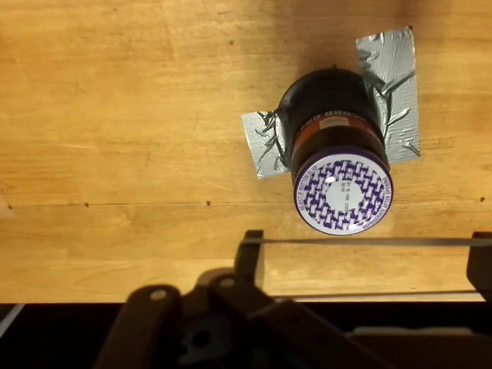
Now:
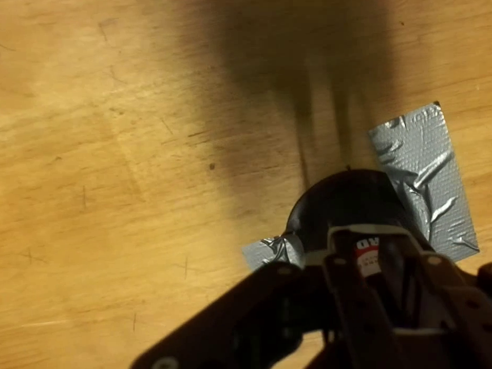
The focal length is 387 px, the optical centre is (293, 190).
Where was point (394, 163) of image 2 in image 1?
[369, 70]
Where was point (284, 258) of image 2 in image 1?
[272, 130]
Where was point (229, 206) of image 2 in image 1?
[237, 78]
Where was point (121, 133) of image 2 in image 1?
[167, 0]
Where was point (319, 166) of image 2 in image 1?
[313, 60]
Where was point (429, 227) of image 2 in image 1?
[386, 128]
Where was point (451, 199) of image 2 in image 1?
[407, 109]
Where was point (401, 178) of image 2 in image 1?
[373, 83]
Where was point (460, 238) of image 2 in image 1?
[407, 143]
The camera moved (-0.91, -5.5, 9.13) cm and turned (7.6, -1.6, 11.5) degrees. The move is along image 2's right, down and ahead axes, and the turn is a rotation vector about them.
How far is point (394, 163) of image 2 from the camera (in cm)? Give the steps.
Same point in image 1: (369, 70)
Lens distortion: small
Without the rotation = (369, 70) rotated by (-7.6, 1.6, -11.5) degrees = (358, 110)
Shift in y = 110 - 163 = -53 px
Pixels from centre = 110 - 190 = -80 px
Depth = (focal length * move down - pixels from centre * move ahead) / shift = (387 * (-5.5) - (-80) * 9.13) / (-53) = (-2128.5 - (-730.4)) / (-53) = -1398.1 / (-53) = 26.4 cm
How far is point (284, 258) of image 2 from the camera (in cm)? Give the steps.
Same point in image 1: (272, 130)
Lens distortion: small
Without the rotation = (272, 130) rotated by (-7.6, 1.6, -11.5) degrees = (277, 186)
Shift in y = 186 - 258 = -72 px
Pixels from centre = 186 - 190 = -4 px
Depth = (focal length * move down - pixels from centre * move ahead) / shift = (387 * (-5.5) - (-4) * 9.13) / (-72) = (-2128.5 - (-36.52)) / (-72) = -2091.98 / (-72) = 29.1 cm
